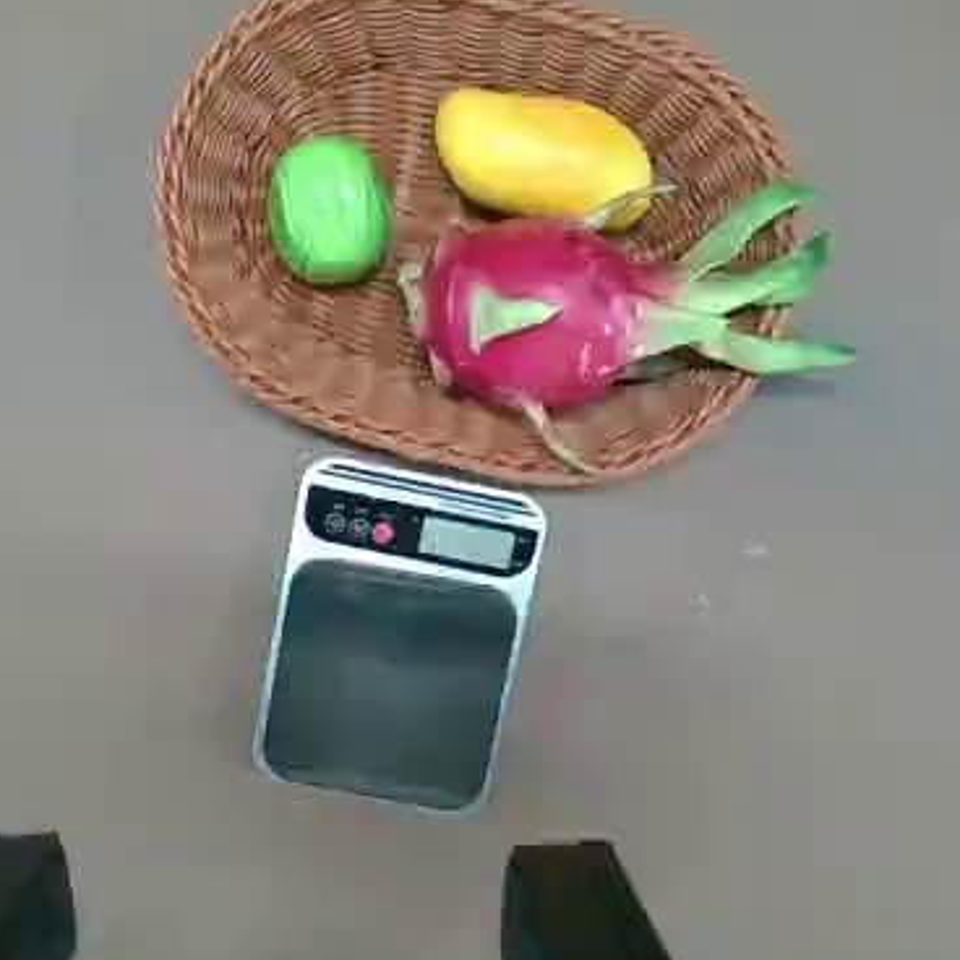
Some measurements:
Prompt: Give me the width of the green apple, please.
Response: approx. 6.5 cm

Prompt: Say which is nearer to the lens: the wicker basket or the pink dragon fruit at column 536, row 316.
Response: the pink dragon fruit

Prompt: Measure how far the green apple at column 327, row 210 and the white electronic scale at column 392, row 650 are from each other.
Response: approx. 25.7 cm

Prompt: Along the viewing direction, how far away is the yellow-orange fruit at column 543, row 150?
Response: approx. 52.4 cm

